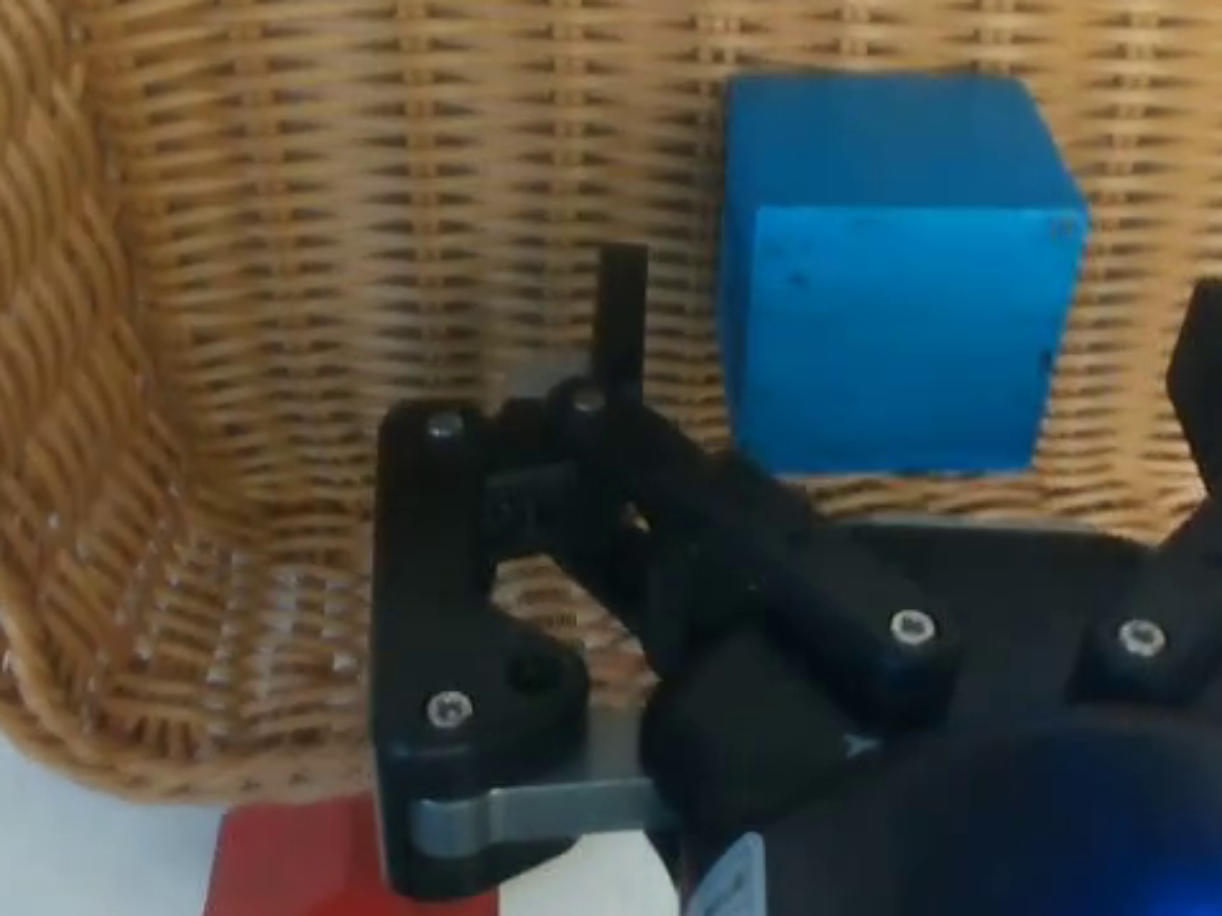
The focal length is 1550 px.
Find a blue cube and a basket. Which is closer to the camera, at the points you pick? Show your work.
Blue cube: pixel (904, 233), depth ≈ 23.5 cm
Basket: pixel (279, 156), depth ≈ 27.0 cm
Comparison: 23.5 < 27.0
Answer: blue cube
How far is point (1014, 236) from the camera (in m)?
0.236
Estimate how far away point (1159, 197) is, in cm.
29.3
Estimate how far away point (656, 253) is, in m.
0.289
